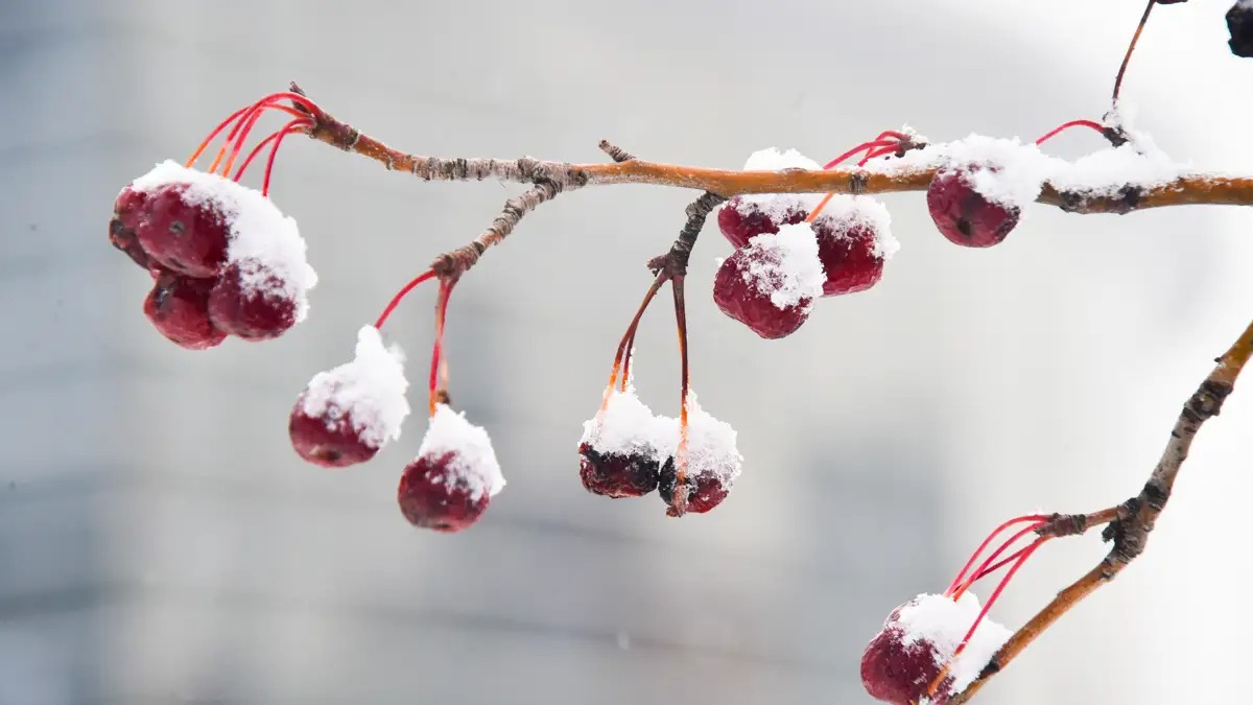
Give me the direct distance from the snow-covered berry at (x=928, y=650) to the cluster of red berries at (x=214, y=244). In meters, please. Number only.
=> 0.102
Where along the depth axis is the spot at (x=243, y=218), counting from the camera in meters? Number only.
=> 0.169
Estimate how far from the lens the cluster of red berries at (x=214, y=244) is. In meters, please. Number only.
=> 0.167
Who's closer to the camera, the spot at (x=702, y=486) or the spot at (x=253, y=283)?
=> spot at (x=253, y=283)
